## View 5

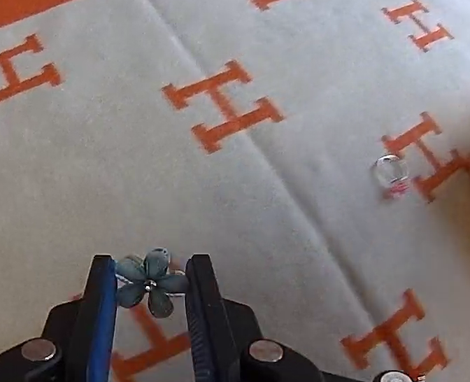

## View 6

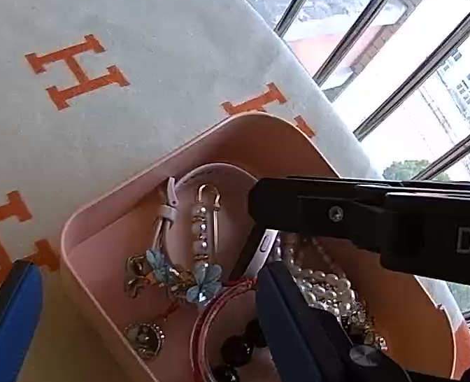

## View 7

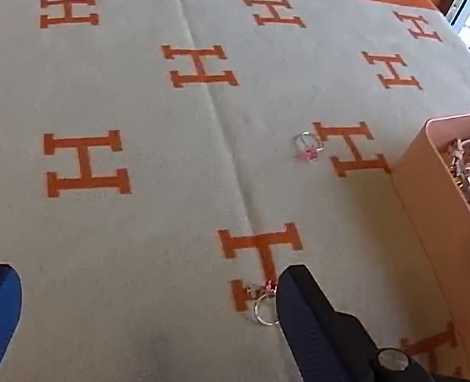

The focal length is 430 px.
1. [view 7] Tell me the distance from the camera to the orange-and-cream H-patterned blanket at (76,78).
Estimated at 262 millimeters.
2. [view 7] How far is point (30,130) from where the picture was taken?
232 millimeters, roughly.
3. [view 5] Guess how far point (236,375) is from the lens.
That's 79 millimeters.
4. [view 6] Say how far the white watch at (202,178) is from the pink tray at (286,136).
Estimated: 48 millimeters.
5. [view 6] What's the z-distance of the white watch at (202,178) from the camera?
That's 222 millimeters.
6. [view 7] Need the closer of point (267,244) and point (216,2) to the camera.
Point (267,244).
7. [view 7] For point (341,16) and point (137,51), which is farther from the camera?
Point (341,16) sits farther back.
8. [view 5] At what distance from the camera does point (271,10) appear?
253 millimeters or so.
